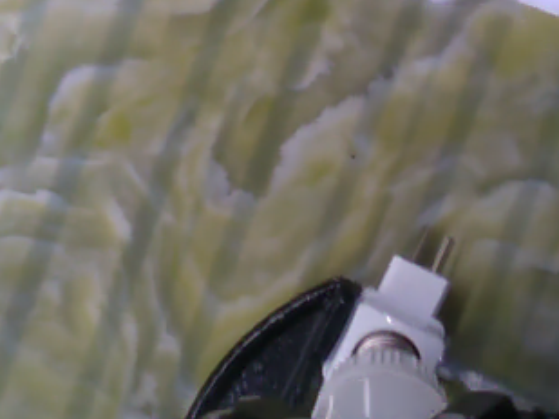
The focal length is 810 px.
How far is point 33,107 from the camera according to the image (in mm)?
387

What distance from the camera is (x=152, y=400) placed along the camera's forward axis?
0.388 m

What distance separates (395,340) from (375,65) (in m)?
0.126

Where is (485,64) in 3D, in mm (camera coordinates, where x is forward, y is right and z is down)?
(359, 93, -66)

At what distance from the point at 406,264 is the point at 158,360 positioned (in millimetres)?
122

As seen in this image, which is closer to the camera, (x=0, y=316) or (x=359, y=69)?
(x=359, y=69)

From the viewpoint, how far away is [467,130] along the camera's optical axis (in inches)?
14.26

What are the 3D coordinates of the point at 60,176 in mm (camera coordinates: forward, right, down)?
(387, -98, -15)

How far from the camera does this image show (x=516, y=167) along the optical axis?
14.18 inches

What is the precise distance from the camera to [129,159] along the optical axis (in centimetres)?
38.3

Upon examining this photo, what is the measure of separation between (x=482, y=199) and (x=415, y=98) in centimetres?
5.5

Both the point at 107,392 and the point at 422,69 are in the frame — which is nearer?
the point at 422,69

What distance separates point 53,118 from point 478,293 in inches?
8.21

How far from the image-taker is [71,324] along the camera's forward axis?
391 mm

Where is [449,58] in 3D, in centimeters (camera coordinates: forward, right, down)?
(36.1, 7.7, -6.8)

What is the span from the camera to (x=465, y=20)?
0.360 metres

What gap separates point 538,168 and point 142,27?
191 millimetres

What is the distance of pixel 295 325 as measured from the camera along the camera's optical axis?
36.0 cm

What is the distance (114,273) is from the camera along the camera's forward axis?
0.387m

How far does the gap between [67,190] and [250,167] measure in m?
0.083
